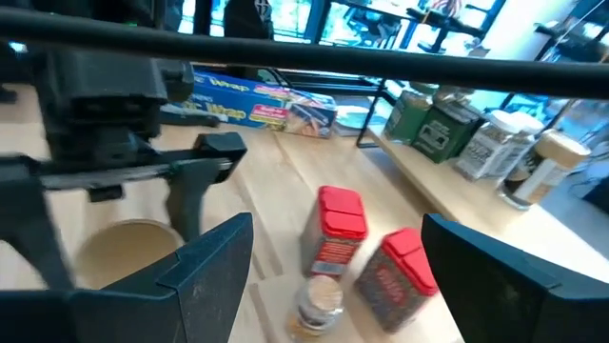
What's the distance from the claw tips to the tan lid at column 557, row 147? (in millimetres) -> 450 mm from the fingertips.
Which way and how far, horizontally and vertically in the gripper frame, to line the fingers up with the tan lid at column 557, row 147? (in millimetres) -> Shift 325 mm to the right and 57 mm down.
